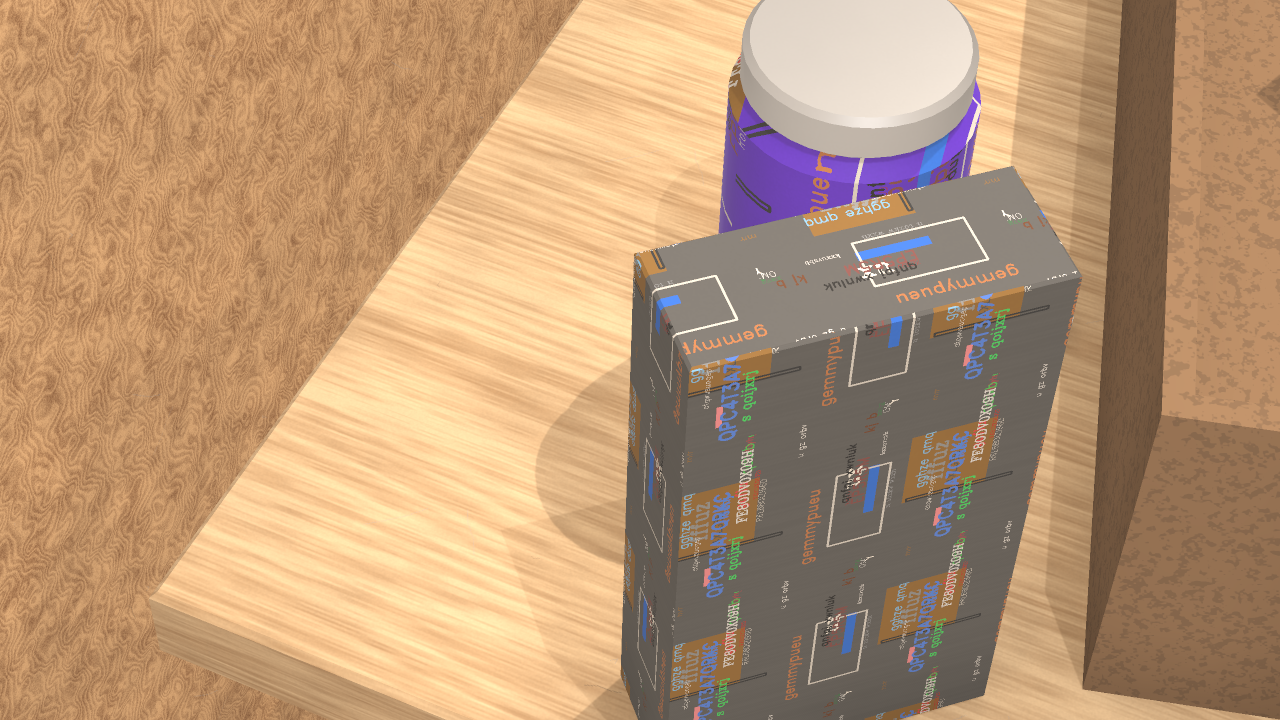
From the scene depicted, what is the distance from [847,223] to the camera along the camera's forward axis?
22.03 inches

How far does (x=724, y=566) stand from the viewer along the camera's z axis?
0.590 metres

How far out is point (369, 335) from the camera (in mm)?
763

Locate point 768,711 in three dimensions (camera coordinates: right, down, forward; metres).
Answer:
(0.034, 0.093, 0.648)

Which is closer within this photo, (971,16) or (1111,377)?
(1111,377)

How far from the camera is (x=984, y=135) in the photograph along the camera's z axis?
0.829m

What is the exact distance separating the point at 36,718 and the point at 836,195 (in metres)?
0.485

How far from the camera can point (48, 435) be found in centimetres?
92.5

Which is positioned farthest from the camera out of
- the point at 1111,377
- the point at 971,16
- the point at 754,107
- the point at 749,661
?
the point at 971,16

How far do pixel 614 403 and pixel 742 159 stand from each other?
0.102m

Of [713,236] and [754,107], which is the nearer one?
[713,236]

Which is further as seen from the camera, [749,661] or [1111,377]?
[1111,377]

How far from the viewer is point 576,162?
32.13 inches

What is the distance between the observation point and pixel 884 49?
0.668 m

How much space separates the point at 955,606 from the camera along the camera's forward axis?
2.099 feet

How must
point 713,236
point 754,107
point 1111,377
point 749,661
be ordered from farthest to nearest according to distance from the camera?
point 1111,377 → point 754,107 → point 749,661 → point 713,236

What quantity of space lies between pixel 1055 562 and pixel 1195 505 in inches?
3.95

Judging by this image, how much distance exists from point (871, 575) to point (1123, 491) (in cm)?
8.2

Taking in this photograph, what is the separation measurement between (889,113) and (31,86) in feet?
1.075

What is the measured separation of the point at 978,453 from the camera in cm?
59.0

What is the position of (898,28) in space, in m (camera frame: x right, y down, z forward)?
(0.071, -0.091, 0.674)

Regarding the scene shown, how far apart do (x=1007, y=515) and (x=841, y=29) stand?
14.7 centimetres

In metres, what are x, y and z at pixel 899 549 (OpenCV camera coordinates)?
(0.065, 0.047, 0.610)
